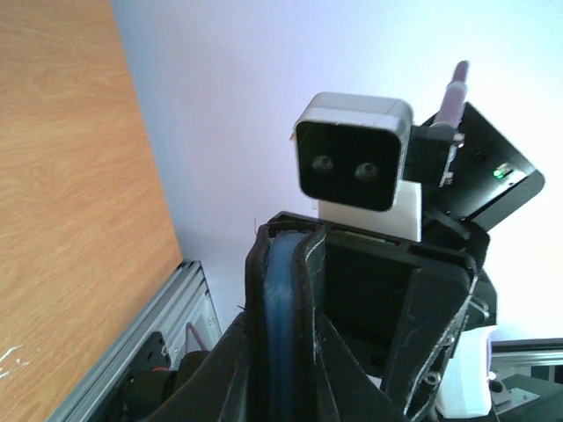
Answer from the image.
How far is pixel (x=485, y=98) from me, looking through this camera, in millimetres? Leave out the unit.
575

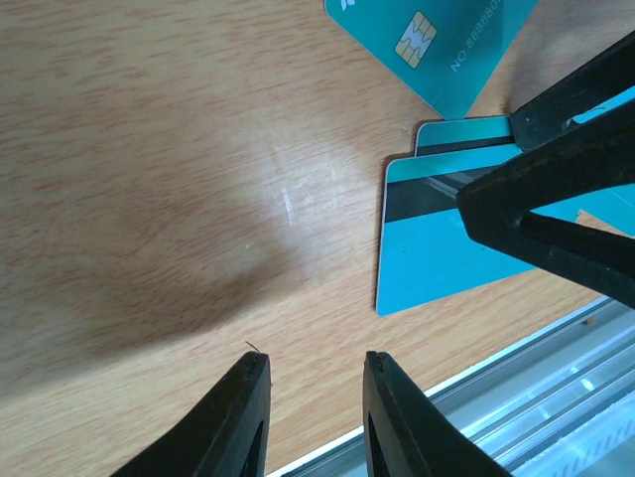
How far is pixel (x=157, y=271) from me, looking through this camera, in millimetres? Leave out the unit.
95

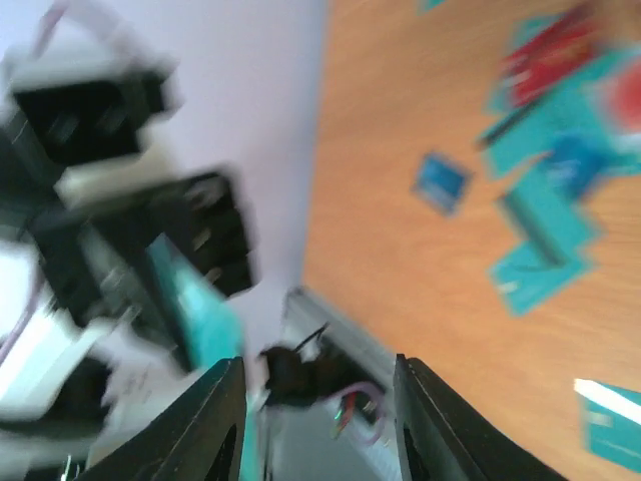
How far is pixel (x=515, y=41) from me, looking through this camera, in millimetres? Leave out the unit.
360

